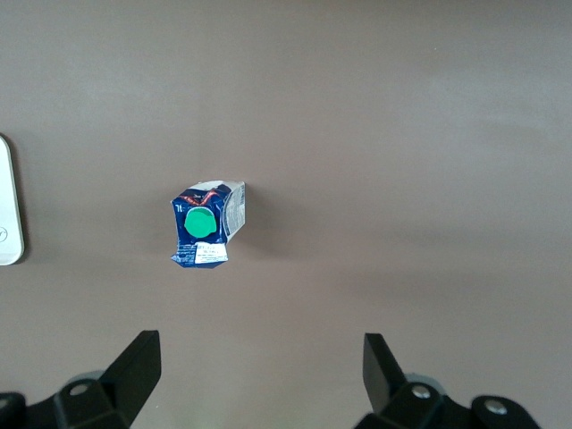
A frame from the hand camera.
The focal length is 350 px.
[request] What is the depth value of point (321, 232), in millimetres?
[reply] 578 mm
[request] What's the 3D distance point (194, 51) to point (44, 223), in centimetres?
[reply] 38 cm
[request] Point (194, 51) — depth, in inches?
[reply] 20 in
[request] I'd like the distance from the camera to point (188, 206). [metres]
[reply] 0.38 m
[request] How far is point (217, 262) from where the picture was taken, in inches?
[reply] 15 in
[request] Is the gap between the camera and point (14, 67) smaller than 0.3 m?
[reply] no
